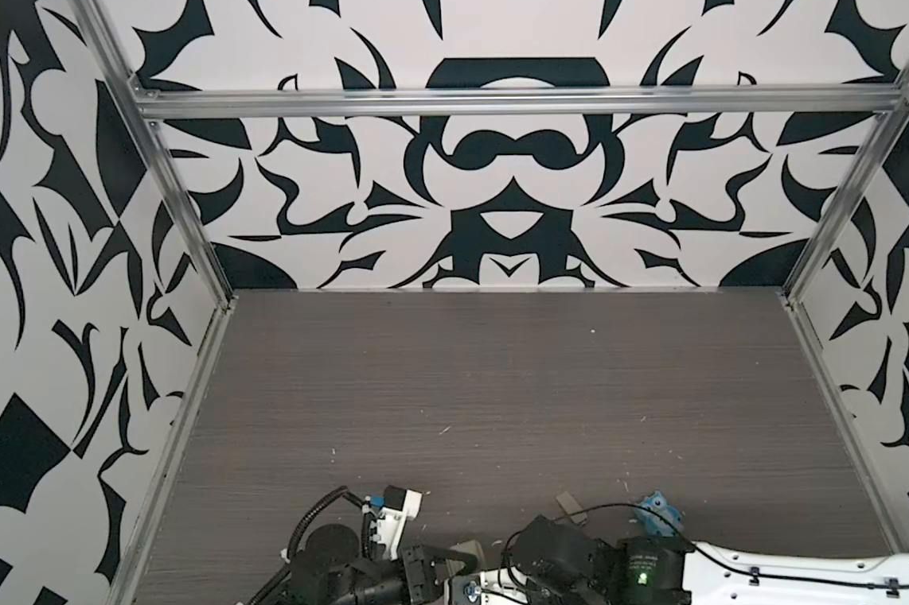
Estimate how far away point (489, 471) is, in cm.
97.8
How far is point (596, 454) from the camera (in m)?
1.003
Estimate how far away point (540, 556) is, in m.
0.560
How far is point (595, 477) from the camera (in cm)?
97.1
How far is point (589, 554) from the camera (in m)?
0.572
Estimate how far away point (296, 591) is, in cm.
64.0
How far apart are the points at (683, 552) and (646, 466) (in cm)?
45.2
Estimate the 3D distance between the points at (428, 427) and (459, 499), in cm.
14.4
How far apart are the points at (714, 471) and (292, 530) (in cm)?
67.2
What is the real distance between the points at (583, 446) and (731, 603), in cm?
52.0
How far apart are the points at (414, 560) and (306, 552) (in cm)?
12.9
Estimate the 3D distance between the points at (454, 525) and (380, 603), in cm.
24.9
